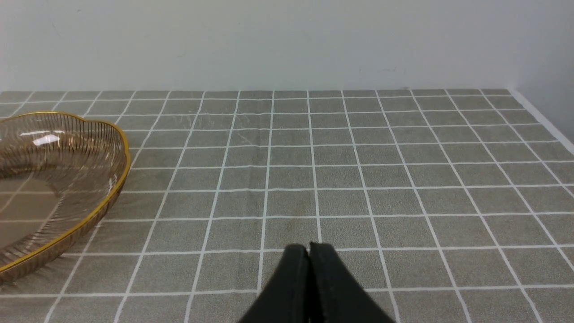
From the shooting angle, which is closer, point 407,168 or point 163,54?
point 407,168

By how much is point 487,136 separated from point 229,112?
1.085ft

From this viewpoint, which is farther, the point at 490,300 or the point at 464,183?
the point at 464,183

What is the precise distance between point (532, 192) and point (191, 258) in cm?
34.2

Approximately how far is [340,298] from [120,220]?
34.5 cm

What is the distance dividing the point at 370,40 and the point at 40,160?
43.1 cm

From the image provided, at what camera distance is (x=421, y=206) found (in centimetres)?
40.0

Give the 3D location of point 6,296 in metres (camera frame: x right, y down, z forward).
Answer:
(-0.226, 0.100, 0.316)

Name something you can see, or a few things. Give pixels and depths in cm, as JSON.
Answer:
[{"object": "plate", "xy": [54, 179], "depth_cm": 42.6}]

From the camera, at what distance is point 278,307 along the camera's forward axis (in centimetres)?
8.1

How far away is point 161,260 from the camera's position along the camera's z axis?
34.3 centimetres

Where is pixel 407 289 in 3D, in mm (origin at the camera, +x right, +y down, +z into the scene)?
(88, 95, 322)

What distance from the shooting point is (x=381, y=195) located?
41.2 centimetres

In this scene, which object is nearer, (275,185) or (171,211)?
(171,211)

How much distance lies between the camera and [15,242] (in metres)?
0.358

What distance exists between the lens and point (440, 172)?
0.445m

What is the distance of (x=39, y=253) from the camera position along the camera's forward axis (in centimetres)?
30.4

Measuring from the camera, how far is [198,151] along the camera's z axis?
1.557ft
